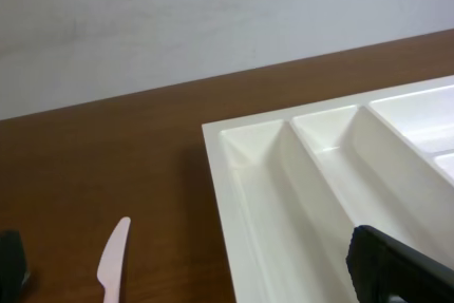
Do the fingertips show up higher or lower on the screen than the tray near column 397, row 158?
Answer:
Lower
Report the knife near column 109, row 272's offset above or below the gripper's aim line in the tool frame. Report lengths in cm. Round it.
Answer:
18 cm down
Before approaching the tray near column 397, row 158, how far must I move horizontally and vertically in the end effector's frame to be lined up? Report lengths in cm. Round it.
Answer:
19 cm to the right and 9 cm down
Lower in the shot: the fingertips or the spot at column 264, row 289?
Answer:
The spot at column 264, row 289
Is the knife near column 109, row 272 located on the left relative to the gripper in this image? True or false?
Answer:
True
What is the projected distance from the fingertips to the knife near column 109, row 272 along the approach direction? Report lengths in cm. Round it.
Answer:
Around 14 cm
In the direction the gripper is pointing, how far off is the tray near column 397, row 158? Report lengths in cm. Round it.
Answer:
Around 20 cm
